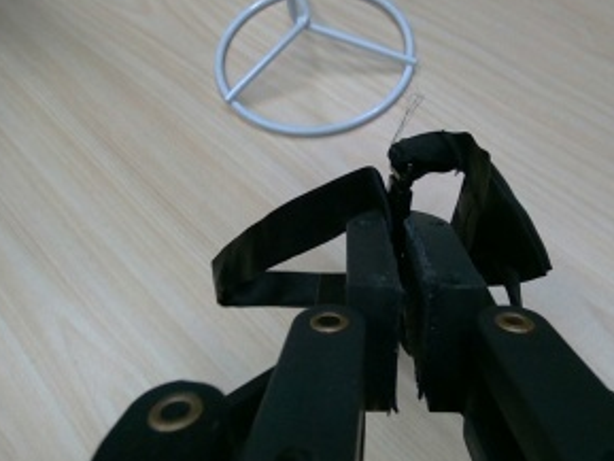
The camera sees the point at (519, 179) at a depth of 254 mm.
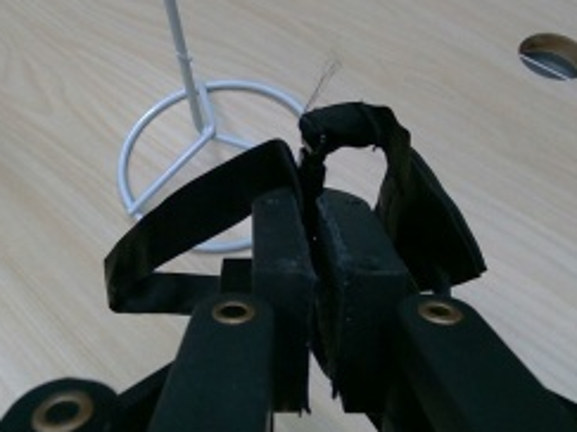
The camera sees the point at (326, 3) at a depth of 420 mm.
